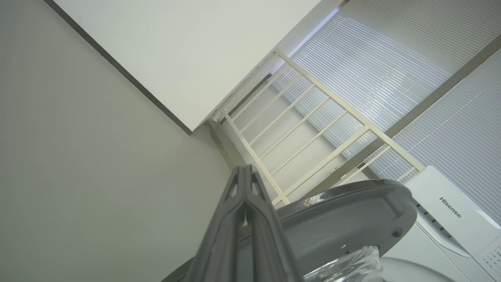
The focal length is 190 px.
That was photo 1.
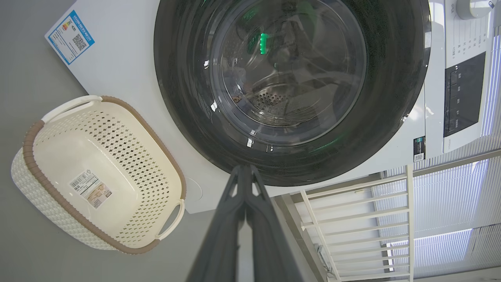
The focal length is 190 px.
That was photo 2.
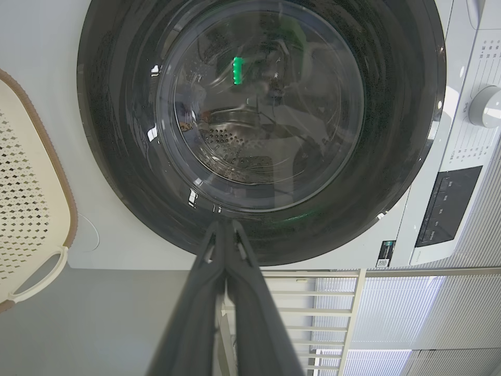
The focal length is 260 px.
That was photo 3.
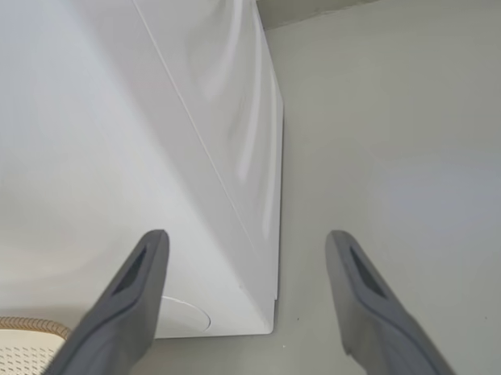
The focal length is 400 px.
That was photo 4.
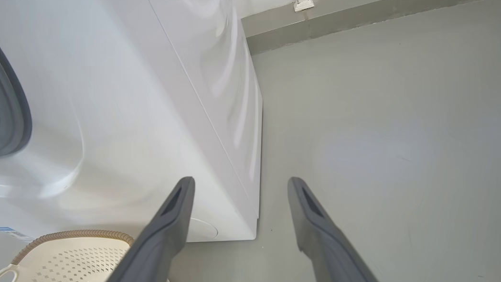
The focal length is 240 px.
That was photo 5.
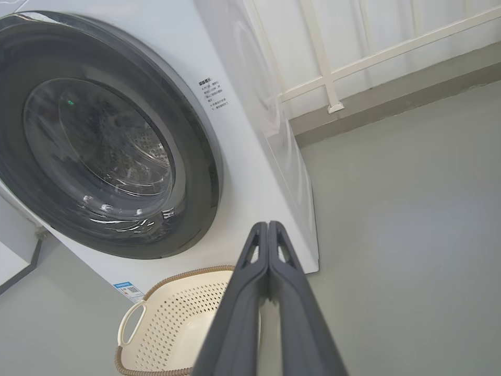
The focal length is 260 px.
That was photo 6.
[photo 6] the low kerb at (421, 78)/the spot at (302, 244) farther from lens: The low kerb at (421, 78).
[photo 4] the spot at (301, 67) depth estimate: 78.5 cm.
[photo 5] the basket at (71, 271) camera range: 41.8 cm.
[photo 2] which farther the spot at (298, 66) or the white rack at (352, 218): The white rack at (352, 218).
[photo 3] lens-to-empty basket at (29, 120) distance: 33.5 cm.
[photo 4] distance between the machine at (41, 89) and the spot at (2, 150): 6.3 cm.
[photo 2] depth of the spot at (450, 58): 29.3 cm.
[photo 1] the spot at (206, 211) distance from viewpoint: 97.0 cm.
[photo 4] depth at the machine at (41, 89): 18.9 cm.
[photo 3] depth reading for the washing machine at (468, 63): 30.6 cm.
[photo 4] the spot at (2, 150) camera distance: 22.6 cm.
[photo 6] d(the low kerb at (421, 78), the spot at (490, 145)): 53.8 cm.
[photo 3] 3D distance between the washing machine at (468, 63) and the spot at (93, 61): 45.4 cm.
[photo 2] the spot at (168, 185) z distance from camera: 48.0 cm.
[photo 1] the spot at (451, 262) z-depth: 35.4 cm.
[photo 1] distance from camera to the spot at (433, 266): 36.6 cm.
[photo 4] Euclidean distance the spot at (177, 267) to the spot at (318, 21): 76.3 cm.
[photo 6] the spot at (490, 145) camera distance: 69.0 cm.
